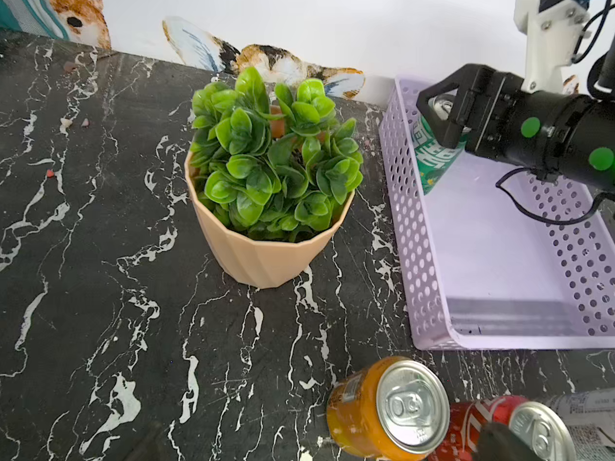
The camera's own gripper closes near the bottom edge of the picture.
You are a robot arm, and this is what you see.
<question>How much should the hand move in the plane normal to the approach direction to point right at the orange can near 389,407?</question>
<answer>right 4.3 centimeters / down 9.5 centimeters</answer>
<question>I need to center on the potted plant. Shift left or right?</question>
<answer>left</answer>
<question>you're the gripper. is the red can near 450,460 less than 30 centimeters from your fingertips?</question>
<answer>yes</answer>
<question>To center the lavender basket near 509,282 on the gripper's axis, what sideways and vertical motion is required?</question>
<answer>right 24.5 centimeters / down 13.9 centimeters</answer>
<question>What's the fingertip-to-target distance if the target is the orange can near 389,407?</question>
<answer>about 13.7 centimeters</answer>
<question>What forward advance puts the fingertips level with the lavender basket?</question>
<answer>about 31.0 centimeters</answer>
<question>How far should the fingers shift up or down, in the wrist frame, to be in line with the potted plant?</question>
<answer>up 3.7 centimeters</answer>
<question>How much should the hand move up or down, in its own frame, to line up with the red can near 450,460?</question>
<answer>down 18.4 centimeters</answer>
